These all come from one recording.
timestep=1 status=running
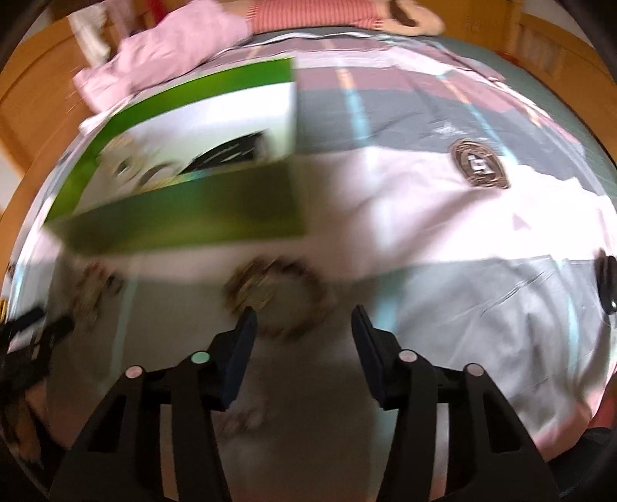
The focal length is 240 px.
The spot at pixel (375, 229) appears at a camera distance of 17 centimeters.
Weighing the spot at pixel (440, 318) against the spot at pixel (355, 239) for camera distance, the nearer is the spot at pixel (440, 318).
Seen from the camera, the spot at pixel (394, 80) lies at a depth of 29 centimeters.
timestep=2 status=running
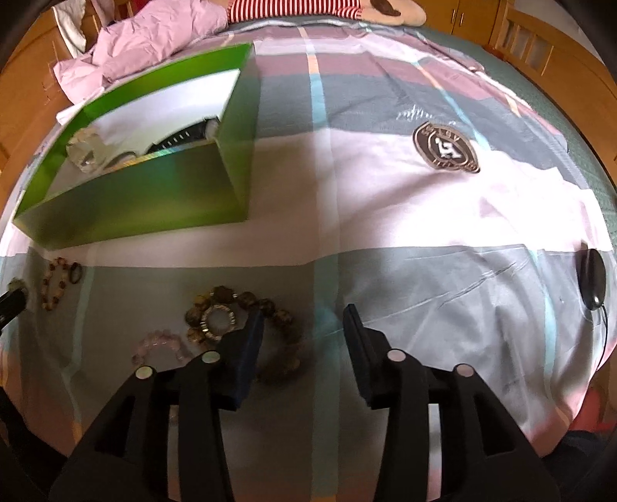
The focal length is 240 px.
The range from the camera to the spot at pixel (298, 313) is 13 centimeters.
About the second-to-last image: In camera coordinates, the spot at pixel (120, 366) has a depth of 13 centimeters.
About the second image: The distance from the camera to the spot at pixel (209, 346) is 12 centimeters.
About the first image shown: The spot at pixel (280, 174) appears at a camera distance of 12 centimeters.
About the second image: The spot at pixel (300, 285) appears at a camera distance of 14 centimeters.
